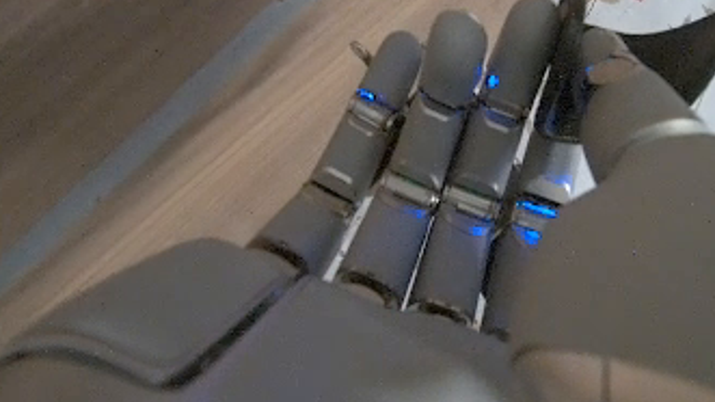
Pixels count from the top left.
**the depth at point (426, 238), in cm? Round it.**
12 cm.

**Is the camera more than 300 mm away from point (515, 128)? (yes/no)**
No.

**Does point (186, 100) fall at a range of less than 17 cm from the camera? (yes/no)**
No.

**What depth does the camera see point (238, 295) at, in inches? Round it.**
3 in.

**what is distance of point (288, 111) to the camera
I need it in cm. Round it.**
29 cm.

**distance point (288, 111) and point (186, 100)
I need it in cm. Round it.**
7 cm.

